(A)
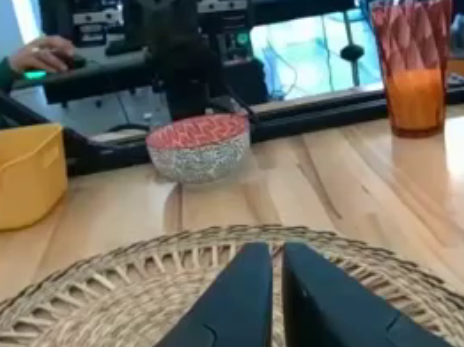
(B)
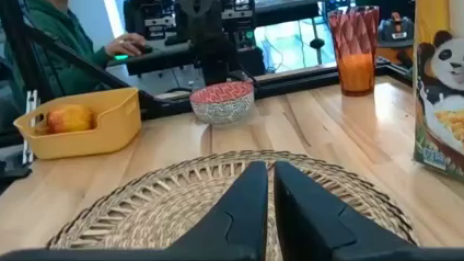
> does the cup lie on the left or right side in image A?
right
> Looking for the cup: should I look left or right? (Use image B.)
right
